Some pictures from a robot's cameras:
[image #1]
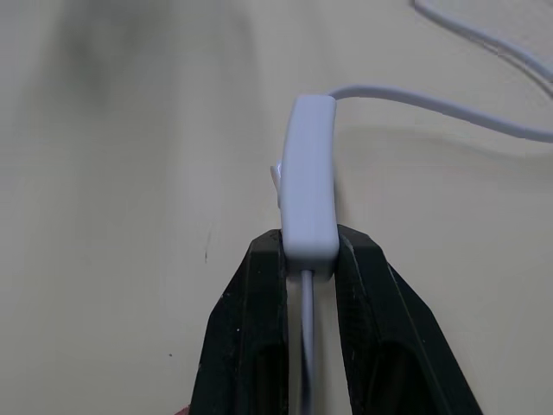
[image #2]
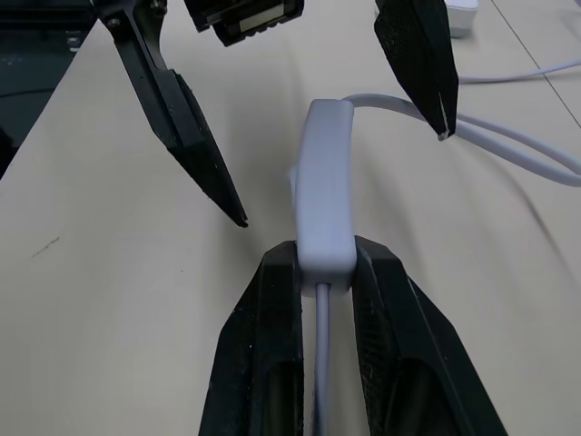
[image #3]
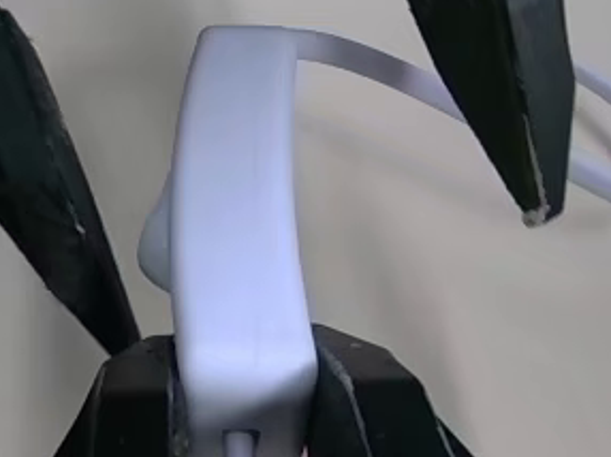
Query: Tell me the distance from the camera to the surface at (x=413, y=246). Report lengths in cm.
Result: 22.3
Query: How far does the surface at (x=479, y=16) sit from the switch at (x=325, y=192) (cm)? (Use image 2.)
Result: 38.8
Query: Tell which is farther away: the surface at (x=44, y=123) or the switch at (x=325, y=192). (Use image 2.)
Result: surface at (x=44, y=123)
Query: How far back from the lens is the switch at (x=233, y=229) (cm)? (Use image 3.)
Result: 9.2
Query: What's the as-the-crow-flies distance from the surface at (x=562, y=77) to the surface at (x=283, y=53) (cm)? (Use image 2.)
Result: 24.6
